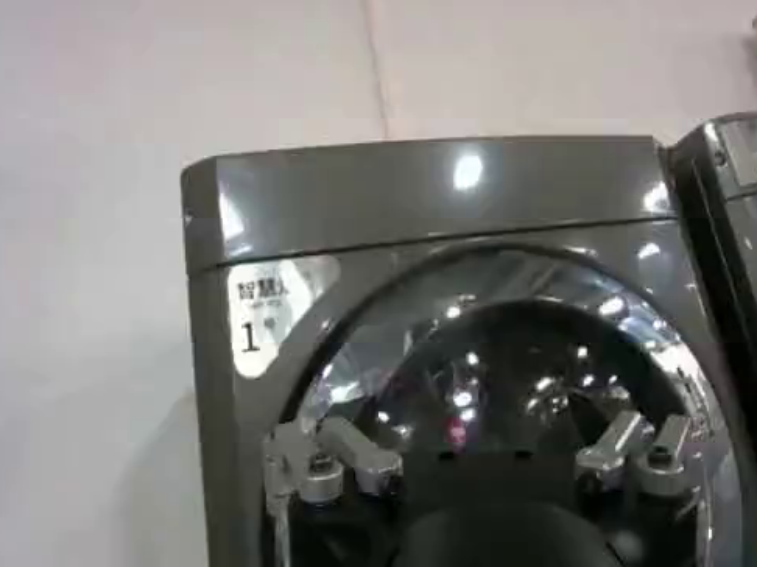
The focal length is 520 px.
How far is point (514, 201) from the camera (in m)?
0.64
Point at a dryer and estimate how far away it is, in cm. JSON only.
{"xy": [469, 399], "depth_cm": 56.6}
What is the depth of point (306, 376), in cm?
52.9
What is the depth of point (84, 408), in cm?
101.9
